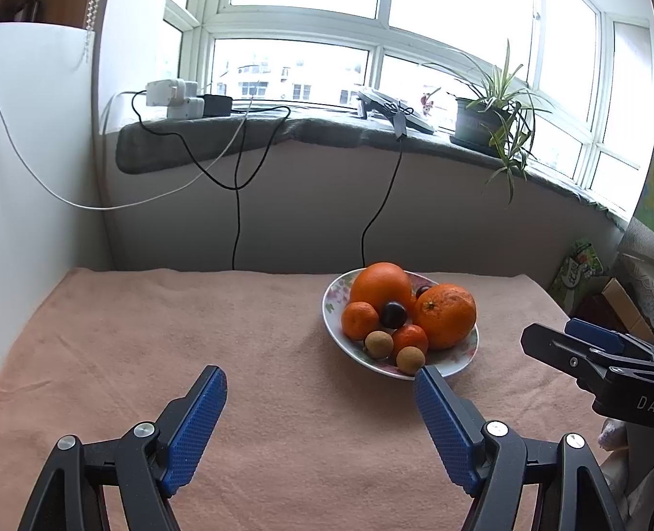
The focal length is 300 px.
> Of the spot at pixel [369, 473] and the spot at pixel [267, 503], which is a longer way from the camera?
the spot at pixel [369, 473]
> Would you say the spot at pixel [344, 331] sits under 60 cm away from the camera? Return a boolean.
true
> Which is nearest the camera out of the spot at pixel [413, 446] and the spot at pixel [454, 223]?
the spot at pixel [413, 446]
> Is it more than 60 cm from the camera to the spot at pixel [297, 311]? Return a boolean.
false
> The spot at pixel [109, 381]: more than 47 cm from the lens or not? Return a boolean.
false
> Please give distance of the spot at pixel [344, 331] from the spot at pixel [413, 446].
roughly 13 cm
